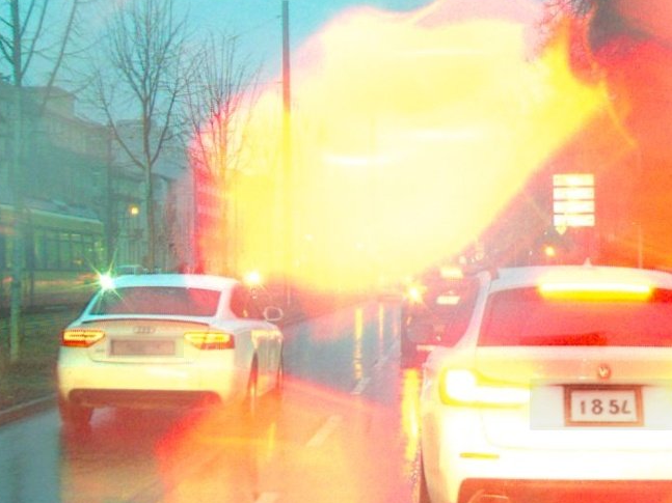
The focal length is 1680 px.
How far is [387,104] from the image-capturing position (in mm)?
73554

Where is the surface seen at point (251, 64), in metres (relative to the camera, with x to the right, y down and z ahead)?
(-2.07, -4.44, 42.10)

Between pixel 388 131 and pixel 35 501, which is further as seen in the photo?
pixel 388 131

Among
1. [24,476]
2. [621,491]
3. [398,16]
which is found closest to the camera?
[621,491]

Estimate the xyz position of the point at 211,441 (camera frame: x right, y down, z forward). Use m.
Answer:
(-1.08, 1.58, 14.80)

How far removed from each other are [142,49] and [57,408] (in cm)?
1765

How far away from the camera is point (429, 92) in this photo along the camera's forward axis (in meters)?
73.5

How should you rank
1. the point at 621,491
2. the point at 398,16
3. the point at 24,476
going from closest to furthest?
1. the point at 621,491
2. the point at 24,476
3. the point at 398,16

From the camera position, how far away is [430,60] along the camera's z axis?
7332 cm

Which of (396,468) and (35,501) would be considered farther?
(35,501)

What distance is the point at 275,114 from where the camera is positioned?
52.2 metres

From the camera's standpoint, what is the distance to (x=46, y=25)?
878 inches

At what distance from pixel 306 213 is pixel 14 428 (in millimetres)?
47517

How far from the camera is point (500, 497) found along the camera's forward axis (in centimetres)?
814

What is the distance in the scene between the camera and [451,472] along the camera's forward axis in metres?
8.18

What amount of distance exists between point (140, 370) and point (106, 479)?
939 millimetres

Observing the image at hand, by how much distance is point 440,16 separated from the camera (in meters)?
73.0

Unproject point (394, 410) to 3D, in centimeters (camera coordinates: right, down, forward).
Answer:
(28, 73, 811)

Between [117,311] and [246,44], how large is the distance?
91.6 feet

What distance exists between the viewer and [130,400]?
1479 centimetres

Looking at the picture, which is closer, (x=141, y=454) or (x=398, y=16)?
(x=141, y=454)

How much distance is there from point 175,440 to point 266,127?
37.9 metres

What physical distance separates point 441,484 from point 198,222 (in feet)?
23.3
